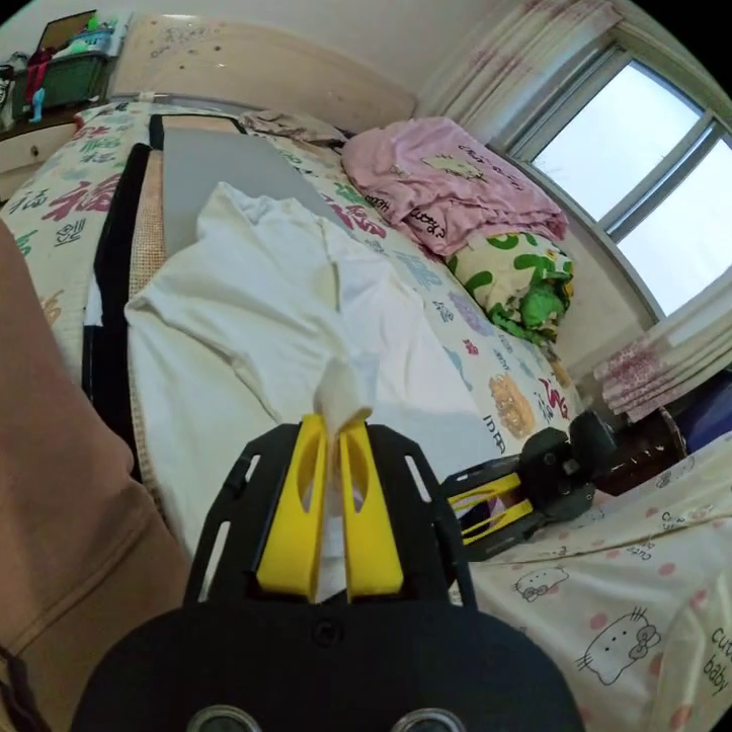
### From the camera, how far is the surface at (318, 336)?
16.3 in

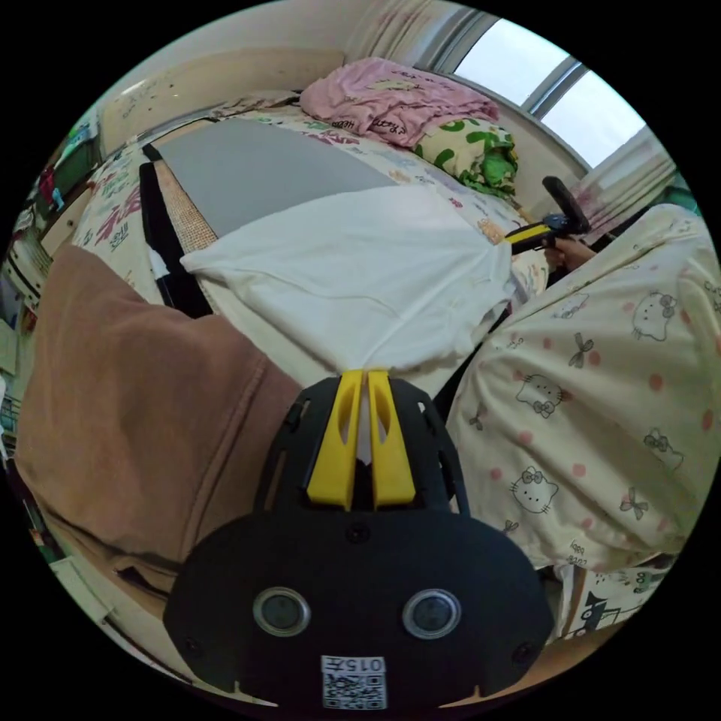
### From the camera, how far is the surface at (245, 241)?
9.8 in

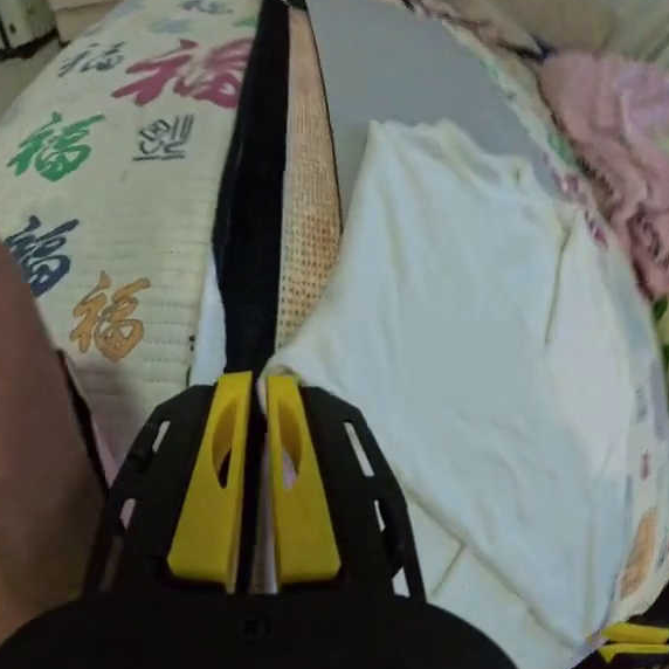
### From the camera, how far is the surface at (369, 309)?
10.4 in

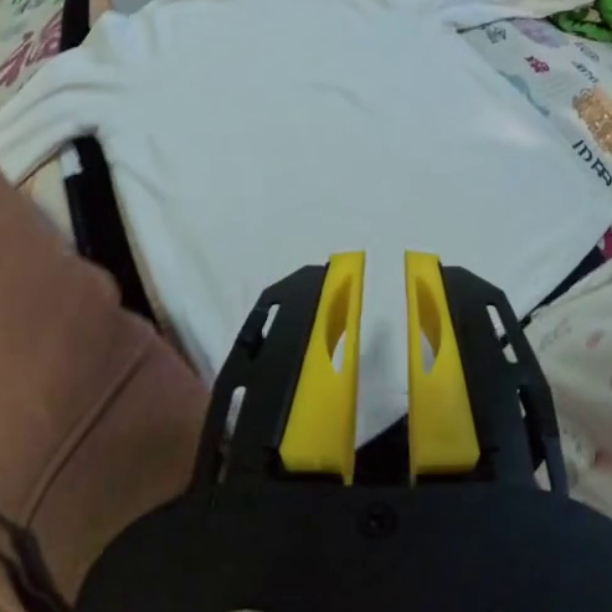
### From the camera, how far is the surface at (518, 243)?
12.3 in

